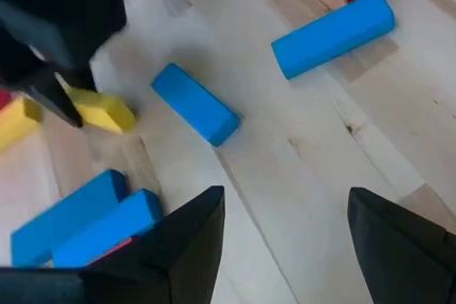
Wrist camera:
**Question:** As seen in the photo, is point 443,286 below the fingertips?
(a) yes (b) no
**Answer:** a

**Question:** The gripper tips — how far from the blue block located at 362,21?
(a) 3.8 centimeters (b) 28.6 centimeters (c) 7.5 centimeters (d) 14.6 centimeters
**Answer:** d

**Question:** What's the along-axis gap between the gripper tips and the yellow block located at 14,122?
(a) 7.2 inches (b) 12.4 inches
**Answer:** a

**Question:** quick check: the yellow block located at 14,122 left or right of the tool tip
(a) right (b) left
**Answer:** b

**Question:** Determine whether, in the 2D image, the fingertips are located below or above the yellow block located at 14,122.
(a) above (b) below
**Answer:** b

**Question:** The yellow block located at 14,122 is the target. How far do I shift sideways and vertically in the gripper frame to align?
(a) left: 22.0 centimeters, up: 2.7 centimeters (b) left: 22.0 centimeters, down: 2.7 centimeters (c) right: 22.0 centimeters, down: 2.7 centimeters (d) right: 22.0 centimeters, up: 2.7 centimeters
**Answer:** b

